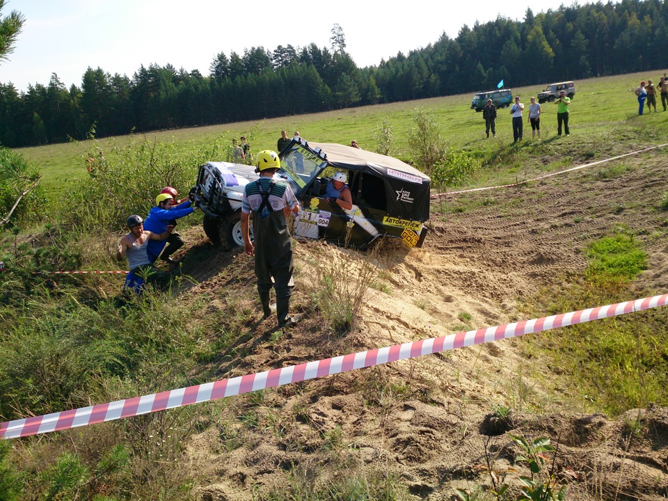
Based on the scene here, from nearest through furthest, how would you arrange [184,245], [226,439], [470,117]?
[226,439]
[184,245]
[470,117]

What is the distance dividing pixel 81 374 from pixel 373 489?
3.84 m

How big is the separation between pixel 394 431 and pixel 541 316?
5012mm

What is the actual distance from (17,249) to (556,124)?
2326 cm

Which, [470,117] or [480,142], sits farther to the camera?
[470,117]

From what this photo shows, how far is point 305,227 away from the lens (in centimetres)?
938

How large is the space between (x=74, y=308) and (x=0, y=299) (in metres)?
1.76

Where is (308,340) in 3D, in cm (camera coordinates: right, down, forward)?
(-28, 101, 584)

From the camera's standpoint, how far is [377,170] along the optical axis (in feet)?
31.6

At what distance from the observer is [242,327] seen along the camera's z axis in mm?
6590

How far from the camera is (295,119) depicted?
68062mm

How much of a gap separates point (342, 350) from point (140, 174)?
9.35 metres

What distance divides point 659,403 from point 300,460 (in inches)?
151

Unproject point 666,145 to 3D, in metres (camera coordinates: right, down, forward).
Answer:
(9.74, -3.08, 15.24)

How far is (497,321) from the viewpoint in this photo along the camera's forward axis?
8.29m

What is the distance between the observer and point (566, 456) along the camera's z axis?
149 inches

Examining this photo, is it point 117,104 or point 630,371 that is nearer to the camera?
point 630,371

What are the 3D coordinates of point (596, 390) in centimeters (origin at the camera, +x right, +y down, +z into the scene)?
(307, 164, 610)

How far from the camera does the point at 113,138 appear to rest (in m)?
13.5

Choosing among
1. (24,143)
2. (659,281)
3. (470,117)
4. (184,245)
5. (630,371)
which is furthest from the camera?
(24,143)

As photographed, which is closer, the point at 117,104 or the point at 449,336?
the point at 449,336

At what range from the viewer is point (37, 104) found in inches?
2827

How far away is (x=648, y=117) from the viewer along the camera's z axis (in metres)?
20.9
